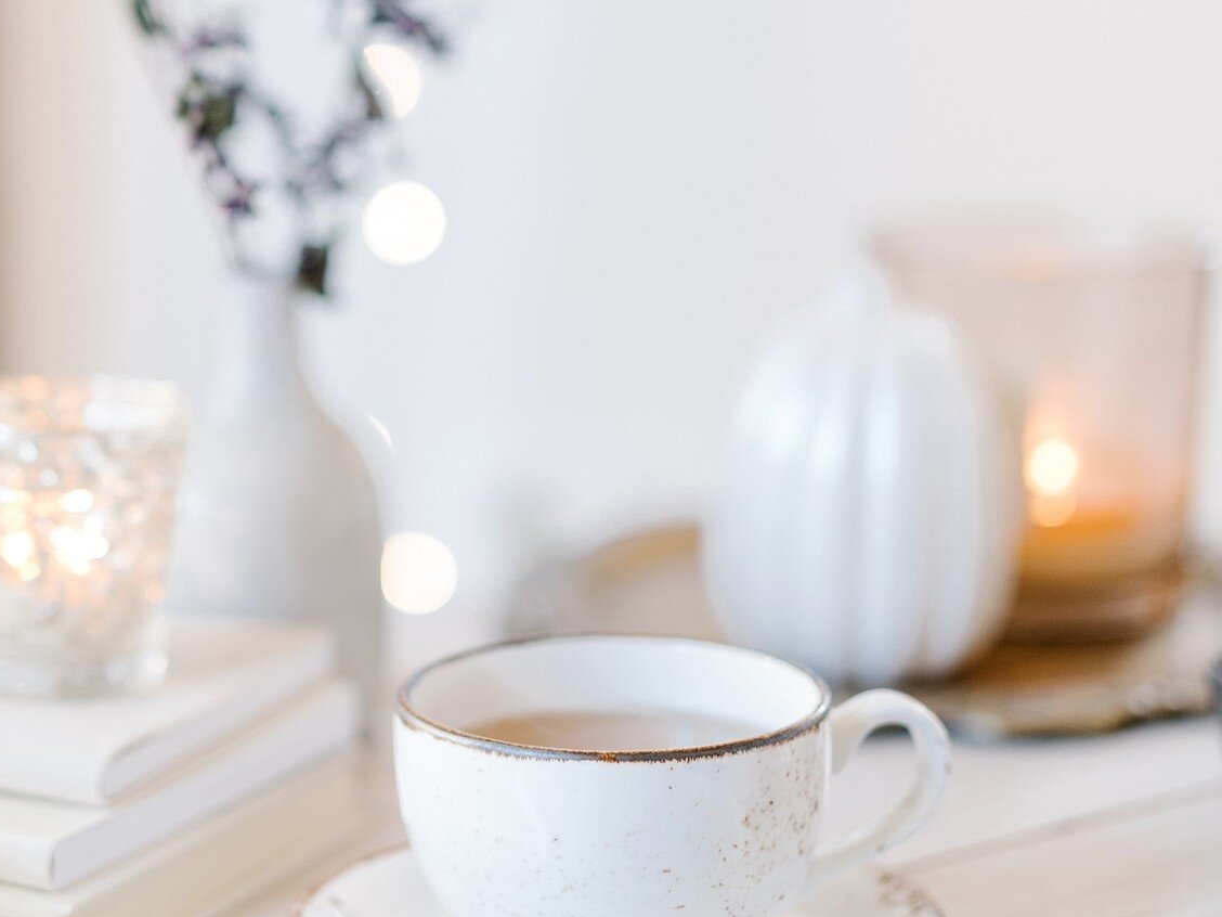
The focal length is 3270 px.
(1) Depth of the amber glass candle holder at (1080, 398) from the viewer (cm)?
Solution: 102.4 cm from the camera.
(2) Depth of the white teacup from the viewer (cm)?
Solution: 70.8 cm from the camera.
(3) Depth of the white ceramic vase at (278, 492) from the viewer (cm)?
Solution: 92.6 cm from the camera.
